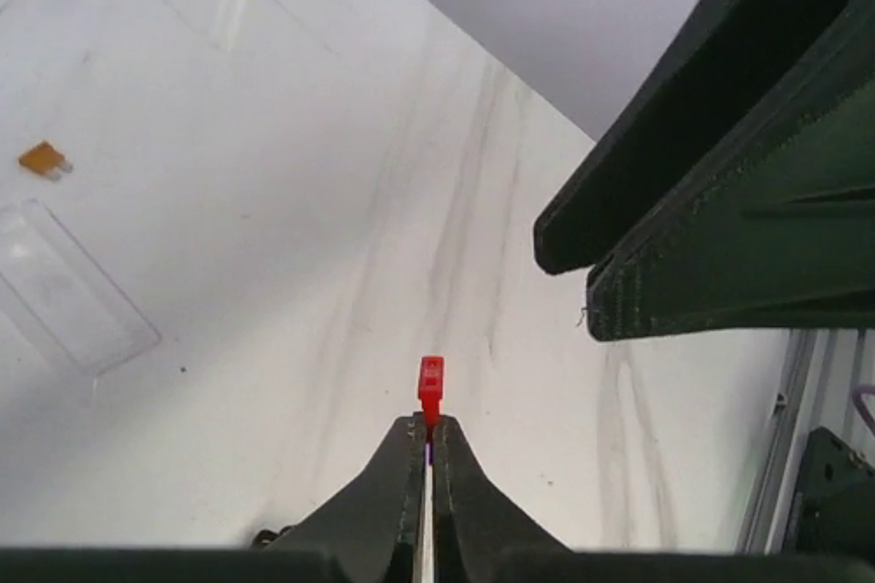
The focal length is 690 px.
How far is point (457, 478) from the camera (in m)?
0.106
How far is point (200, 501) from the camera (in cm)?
28.5
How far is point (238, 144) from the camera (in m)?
0.418
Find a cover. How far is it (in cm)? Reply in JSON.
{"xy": [49, 286], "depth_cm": 31.0}
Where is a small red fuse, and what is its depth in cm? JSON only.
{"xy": [431, 386], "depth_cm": 14.4}
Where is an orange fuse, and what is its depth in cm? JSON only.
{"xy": [41, 158], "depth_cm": 34.7}
